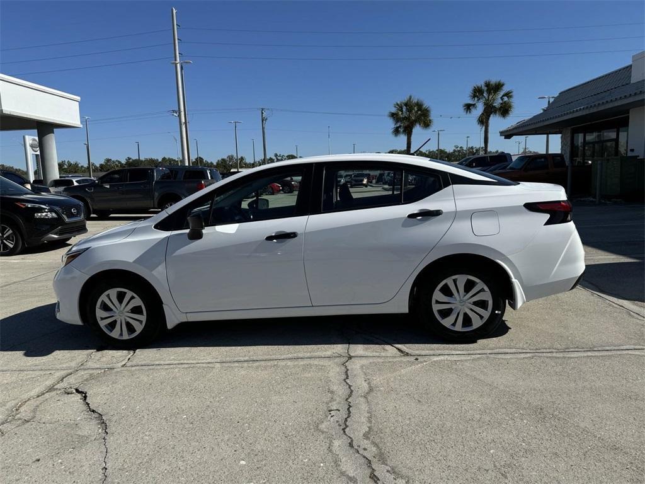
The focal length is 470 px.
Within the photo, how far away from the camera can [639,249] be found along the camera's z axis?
7.89 meters

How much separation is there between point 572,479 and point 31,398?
364 centimetres

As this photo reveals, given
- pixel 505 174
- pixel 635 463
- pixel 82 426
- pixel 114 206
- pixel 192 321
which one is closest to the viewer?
pixel 635 463

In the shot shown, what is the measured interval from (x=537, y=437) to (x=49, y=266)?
8.40 m

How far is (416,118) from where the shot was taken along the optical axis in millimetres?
43625

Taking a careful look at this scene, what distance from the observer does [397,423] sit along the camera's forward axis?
3.00 m

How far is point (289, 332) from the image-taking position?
4.61 m

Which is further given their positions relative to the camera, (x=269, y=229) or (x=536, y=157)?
(x=536, y=157)

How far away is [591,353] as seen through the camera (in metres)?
3.92

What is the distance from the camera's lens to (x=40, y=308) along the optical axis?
5.75 metres

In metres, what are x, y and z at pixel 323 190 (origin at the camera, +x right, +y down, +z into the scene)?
(0.01, -0.46, 4.18)

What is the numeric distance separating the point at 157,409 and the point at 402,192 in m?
2.61

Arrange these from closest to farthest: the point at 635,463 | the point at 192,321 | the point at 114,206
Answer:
the point at 635,463, the point at 192,321, the point at 114,206

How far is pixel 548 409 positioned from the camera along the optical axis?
3.07 m

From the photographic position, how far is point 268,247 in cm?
403

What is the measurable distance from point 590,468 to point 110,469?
263 centimetres

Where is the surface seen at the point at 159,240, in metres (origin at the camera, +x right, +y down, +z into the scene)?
(-1.45, -0.01, 4.16)

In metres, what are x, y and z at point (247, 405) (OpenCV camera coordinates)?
(-0.53, 1.14, 3.27)

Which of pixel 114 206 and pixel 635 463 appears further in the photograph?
pixel 114 206

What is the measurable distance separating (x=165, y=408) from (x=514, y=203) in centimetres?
322

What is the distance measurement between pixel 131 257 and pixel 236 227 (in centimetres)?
97

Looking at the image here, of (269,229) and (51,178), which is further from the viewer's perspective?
(51,178)

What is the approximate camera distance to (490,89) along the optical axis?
128ft
